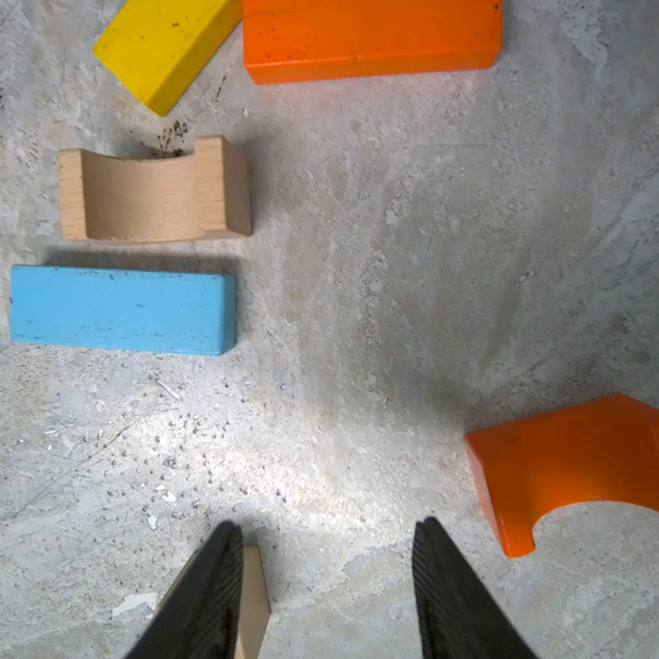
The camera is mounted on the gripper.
Question: How far ahead, along the approach direction, is the orange arch from the gripper fingers? In cm, please.
Answer: 4.3 cm

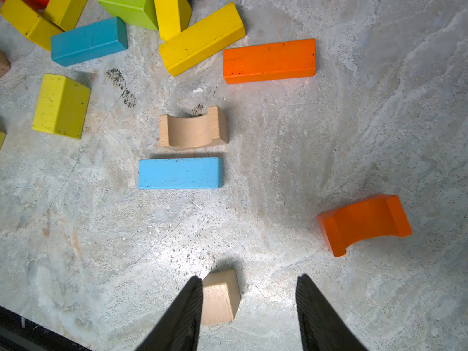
Question: How far ahead, along the approach direction, is the small yellow wooden block @ <59, 117> from the gripper fingers? In cm, please.
Answer: 14.7 cm

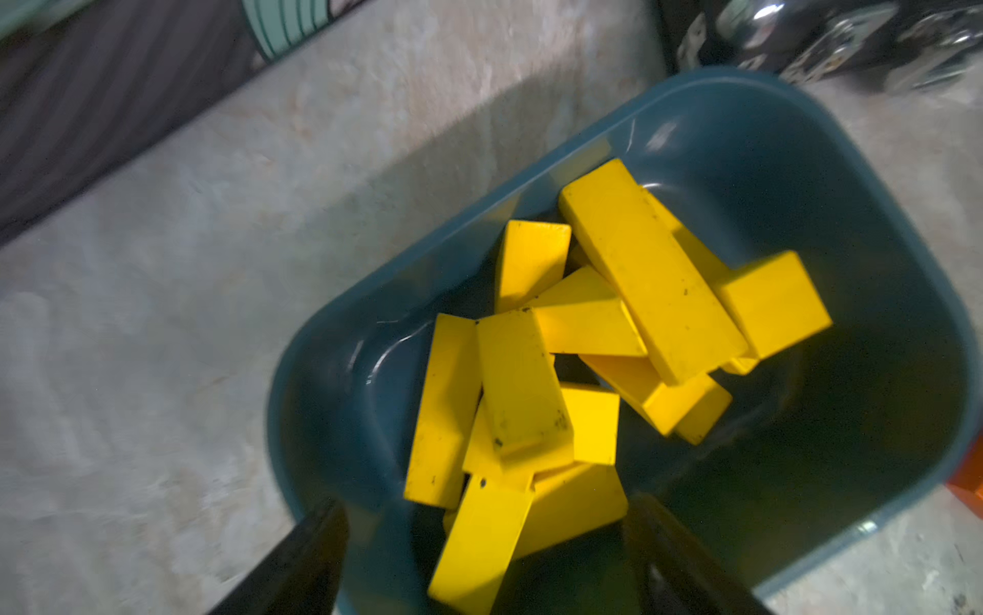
Question: How far ahead, along the approach direction, is the dark teal tub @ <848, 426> from the gripper fingers? In cm, please.
Answer: 5.0 cm

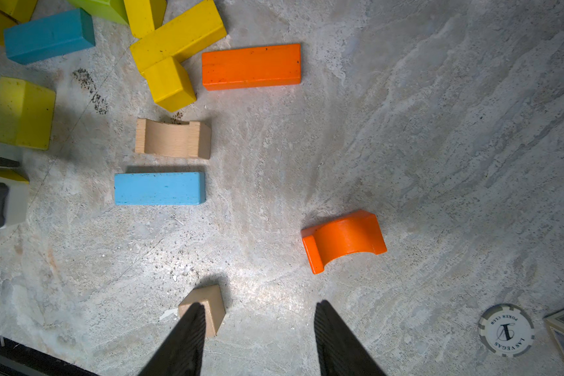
Question: How far ahead, along the approach direction, is the small yellow wooden block @ <166, 75> from the gripper fingers? In cm, please.
Answer: 15.0 cm

